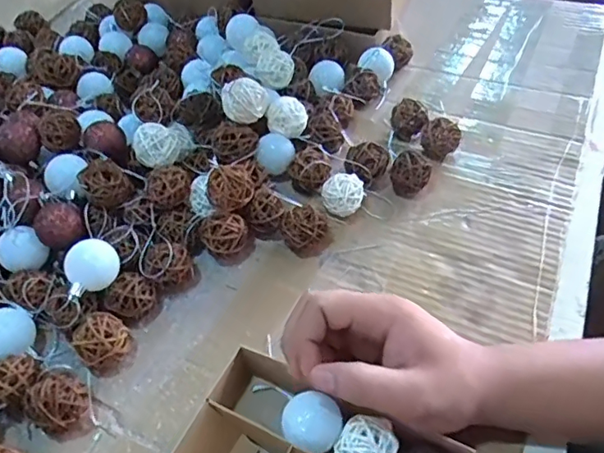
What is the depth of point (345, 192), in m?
0.459
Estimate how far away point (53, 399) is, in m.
0.349
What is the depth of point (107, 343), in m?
0.380
